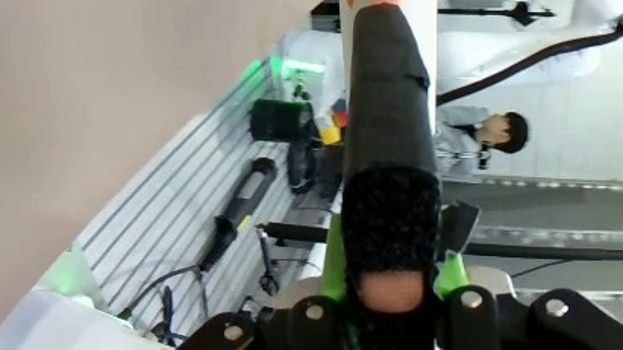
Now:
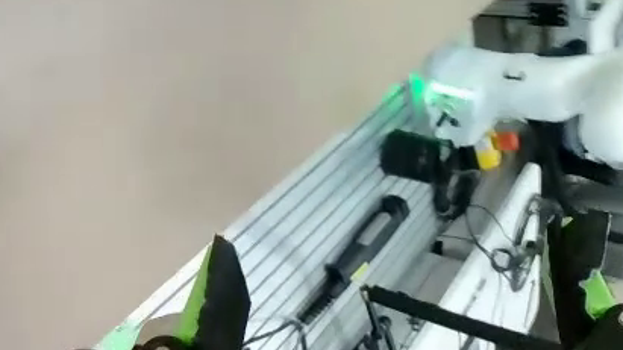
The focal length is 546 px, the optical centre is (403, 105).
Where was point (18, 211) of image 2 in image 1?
[67, 46]
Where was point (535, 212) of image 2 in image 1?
hidden
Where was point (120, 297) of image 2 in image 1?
[123, 157]
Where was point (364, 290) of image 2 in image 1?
[260, 228]
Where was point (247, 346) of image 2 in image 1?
[163, 286]
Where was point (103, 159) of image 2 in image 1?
[125, 22]
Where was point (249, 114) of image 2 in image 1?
[209, 20]
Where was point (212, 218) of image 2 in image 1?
[183, 103]
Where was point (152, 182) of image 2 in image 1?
[151, 55]
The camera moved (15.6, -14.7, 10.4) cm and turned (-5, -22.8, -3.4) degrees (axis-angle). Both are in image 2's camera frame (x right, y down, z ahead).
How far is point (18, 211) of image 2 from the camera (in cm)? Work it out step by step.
In image 1: (67, 46)
Lens distortion: too large to triangulate
Depth by eye ≈ 27.9 cm
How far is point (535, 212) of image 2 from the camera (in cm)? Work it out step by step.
In image 1: hidden, so can't triangulate
Depth by eye ≈ 135.1 cm
